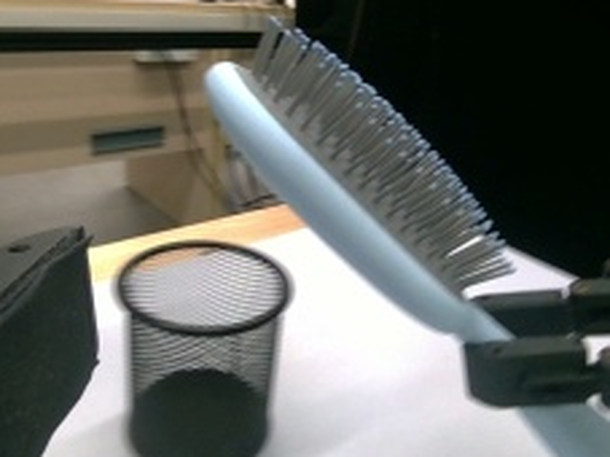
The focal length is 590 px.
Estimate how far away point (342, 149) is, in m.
0.176
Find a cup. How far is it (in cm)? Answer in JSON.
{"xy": [202, 288], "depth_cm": 33.4}
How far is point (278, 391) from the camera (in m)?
0.374
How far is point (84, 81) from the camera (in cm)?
143.9
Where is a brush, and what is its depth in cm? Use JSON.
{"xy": [345, 162], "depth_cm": 17.5}
